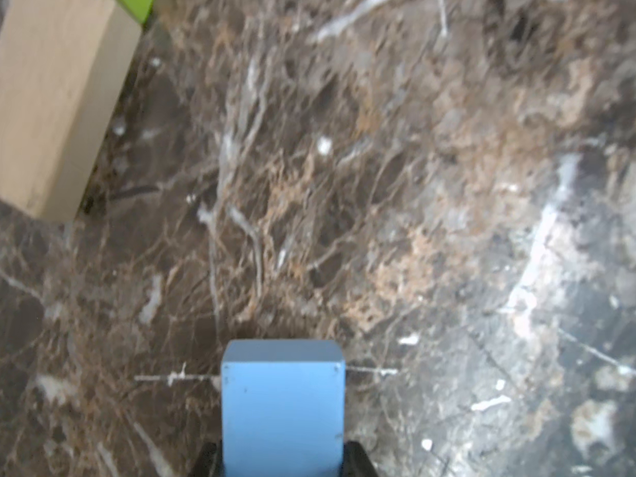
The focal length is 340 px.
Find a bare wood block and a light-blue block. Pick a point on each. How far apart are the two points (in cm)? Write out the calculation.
Bare wood block: pixel (67, 40), depth: about 9.1 cm
Light-blue block: pixel (283, 378), depth: about 8.0 cm
Difference across the image: about 9.9 cm
Depth difference = 9.1 - 8.0 = 1.1 cm
Straight-line distance = sqrt(difference across the image^2 + depth difference^2) = sqrt(9.9^2 + 1.1^2) = 10.0 cm
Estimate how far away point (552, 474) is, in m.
0.10
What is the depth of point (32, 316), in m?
0.12
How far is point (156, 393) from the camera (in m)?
0.11
